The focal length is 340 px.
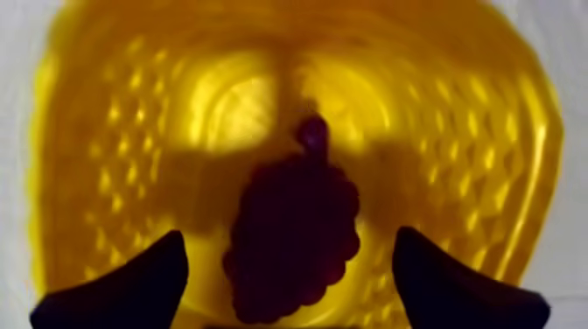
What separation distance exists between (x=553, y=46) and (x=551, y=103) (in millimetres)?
46

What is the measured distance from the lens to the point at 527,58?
0.662 ft

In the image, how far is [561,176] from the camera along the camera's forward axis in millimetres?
227

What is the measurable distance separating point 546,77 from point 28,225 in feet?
1.33

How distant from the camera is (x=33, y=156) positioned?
177 mm

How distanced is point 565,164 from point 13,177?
1.414 feet

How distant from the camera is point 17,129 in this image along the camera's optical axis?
0.17 metres

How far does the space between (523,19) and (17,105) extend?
36.4 centimetres

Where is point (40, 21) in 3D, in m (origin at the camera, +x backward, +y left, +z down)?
(-0.160, 0.173, -0.095)

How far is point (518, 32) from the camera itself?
198 millimetres

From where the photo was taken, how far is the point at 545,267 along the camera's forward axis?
0.24 metres

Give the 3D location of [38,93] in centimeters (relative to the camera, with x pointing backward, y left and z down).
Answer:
(-17.0, 17.4, -4.8)

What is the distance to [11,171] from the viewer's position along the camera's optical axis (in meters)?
0.18

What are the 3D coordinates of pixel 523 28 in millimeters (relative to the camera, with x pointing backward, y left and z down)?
(-197, -162, -101)

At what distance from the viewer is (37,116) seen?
0.17 metres

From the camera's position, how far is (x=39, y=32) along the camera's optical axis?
16.1 centimetres
